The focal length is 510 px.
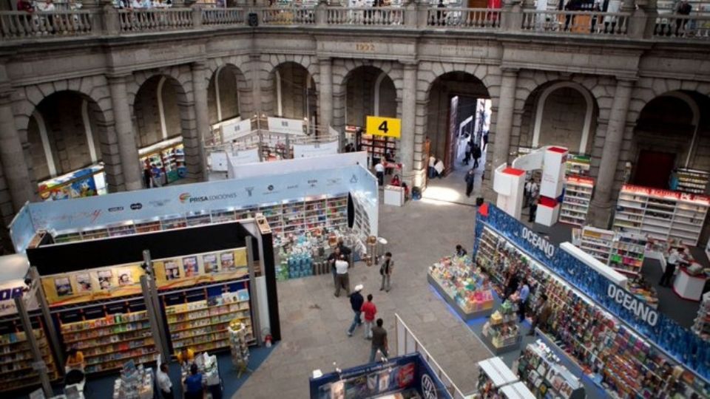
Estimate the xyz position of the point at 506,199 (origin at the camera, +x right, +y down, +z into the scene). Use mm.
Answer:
(6299, 15, 21391)

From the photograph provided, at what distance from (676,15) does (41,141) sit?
25.5 metres

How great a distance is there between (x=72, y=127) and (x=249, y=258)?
573 inches

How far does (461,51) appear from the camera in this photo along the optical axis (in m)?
22.7

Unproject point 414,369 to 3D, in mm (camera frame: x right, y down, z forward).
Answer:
(1320, 3781, 11391)

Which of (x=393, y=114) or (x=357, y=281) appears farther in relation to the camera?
(x=393, y=114)

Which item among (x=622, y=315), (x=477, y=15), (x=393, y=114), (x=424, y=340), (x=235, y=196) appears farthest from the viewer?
(x=393, y=114)

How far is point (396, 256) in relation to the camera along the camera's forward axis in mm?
20172

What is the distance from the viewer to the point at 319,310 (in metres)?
16.8

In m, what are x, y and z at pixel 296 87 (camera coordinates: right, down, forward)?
(-3.61, -6.89, 31.56)

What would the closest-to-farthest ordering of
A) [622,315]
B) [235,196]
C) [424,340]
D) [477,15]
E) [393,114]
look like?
[622,315], [424,340], [235,196], [477,15], [393,114]

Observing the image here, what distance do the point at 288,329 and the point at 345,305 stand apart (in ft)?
7.12

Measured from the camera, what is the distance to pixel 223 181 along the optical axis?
18.1 m

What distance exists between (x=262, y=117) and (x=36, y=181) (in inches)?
445

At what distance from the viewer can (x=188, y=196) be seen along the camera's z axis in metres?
17.7

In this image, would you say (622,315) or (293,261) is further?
(293,261)

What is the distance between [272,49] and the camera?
87.9ft

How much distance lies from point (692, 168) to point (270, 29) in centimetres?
2101

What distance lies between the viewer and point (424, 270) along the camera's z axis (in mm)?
19141

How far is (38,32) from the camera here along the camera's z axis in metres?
17.8

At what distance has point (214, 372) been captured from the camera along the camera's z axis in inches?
506

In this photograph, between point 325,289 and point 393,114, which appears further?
point 393,114

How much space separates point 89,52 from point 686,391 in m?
21.6
